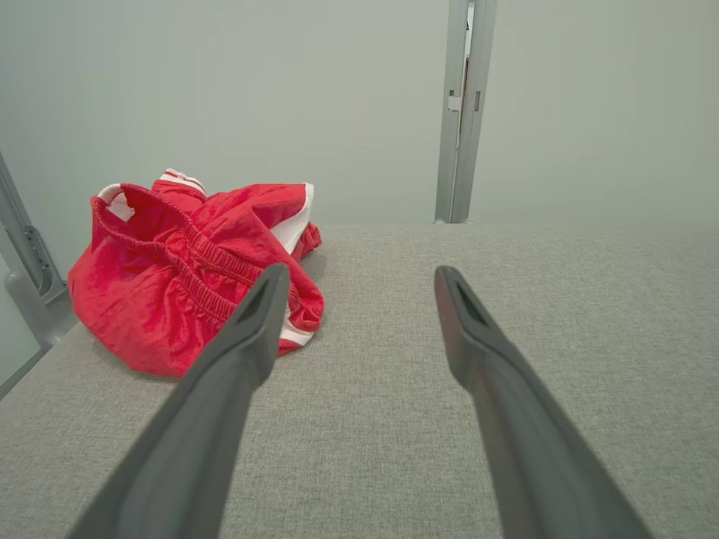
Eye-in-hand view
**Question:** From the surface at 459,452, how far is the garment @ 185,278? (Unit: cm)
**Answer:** 22.2 centimetres

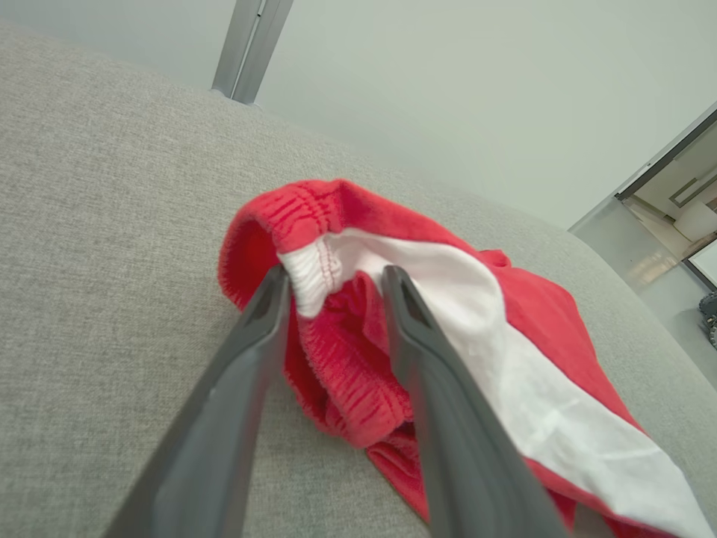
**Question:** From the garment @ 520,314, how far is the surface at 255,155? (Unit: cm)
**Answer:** 20.2 centimetres

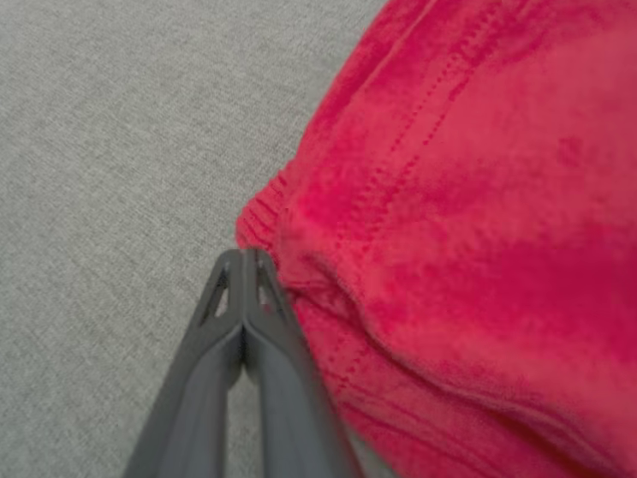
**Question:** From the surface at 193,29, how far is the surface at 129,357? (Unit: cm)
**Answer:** 15.3 centimetres

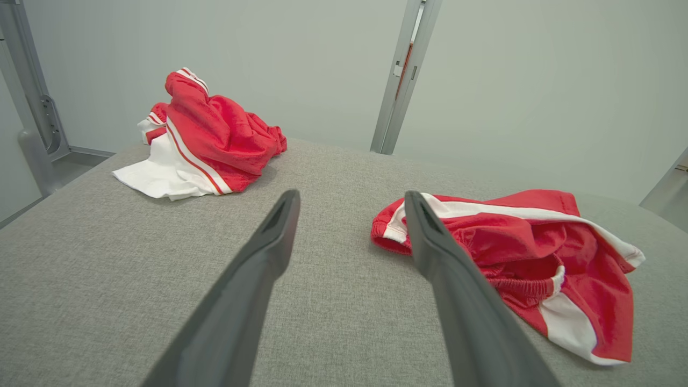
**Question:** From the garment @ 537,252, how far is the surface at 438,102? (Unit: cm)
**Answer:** 59.8 centimetres

